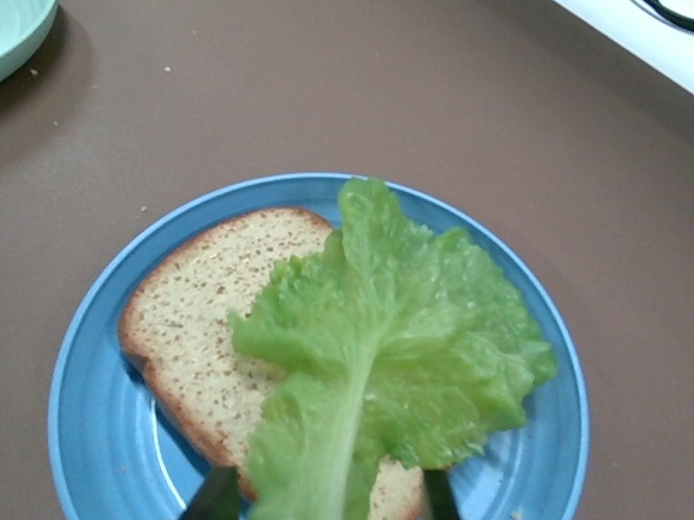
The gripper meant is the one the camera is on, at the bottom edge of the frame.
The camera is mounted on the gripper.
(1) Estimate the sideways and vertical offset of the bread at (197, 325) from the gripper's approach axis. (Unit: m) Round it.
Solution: left by 0.05 metres / up by 0.04 metres
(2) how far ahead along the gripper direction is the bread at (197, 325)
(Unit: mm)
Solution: 48 millimetres
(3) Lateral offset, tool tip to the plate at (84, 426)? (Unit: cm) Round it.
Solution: left by 9 centimetres
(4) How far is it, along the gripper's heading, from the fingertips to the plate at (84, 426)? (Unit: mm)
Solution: 26 millimetres
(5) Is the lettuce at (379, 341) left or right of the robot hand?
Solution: right
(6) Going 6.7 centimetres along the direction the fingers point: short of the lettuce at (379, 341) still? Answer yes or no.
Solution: no
